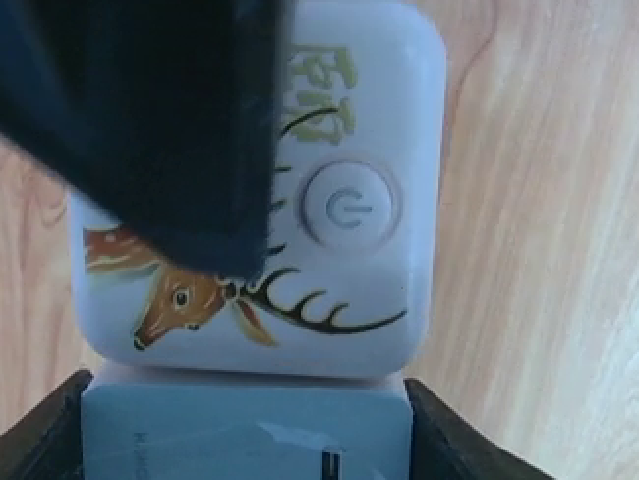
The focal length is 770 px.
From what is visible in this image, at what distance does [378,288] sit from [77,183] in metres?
0.047

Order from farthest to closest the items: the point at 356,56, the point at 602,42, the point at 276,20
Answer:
the point at 602,42, the point at 356,56, the point at 276,20

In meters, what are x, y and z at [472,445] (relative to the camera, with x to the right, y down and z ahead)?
(0.021, 0.029, 0.106)

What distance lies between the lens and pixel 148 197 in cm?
9.2

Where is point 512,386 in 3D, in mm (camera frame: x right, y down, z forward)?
(51, 39, 205)

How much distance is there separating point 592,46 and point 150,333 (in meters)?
0.125

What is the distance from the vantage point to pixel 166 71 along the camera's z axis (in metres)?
0.074

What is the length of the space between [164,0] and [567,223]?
148 mm

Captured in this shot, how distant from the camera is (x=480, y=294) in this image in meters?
0.201

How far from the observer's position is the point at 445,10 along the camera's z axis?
0.188 meters

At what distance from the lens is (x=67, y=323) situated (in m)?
0.226

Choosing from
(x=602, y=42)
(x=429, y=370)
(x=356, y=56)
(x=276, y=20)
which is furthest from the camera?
(x=429, y=370)

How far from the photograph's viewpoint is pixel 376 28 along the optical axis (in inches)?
4.27

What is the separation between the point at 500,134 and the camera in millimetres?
192

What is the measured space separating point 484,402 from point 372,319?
10.2 cm

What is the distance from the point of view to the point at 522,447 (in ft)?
0.684

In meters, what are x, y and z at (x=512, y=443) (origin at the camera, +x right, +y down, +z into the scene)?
(0.052, 0.055, 0.209)

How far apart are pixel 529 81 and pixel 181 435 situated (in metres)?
0.119

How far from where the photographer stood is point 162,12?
2.66 inches

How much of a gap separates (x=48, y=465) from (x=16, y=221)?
0.460ft

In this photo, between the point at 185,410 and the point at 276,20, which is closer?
the point at 276,20

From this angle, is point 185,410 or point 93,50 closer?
point 93,50

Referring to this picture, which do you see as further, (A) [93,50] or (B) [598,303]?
(B) [598,303]
